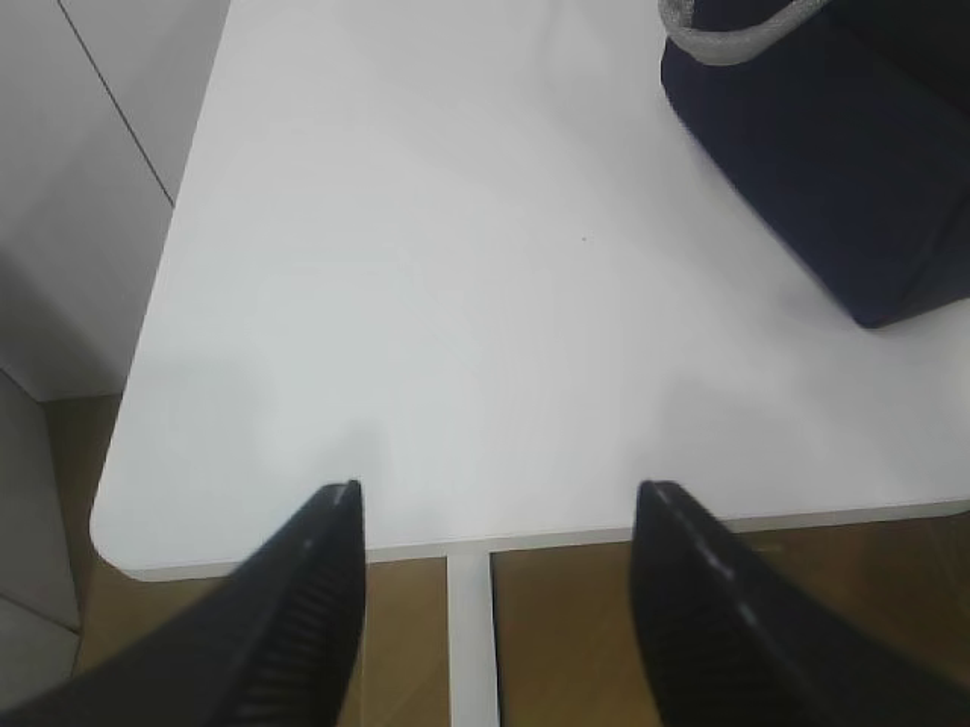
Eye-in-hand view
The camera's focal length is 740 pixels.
- jaw tip to the bag at column 849, row 165 distance (inches): 11.7
